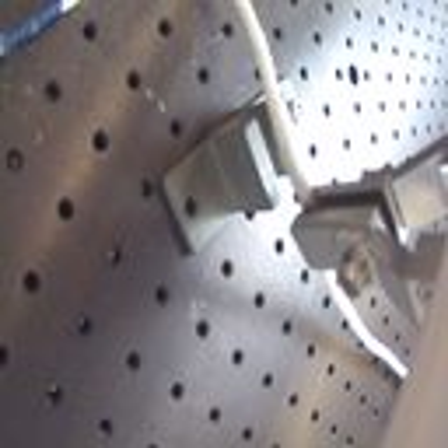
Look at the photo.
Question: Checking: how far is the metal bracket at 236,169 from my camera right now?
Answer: 15.9 centimeters

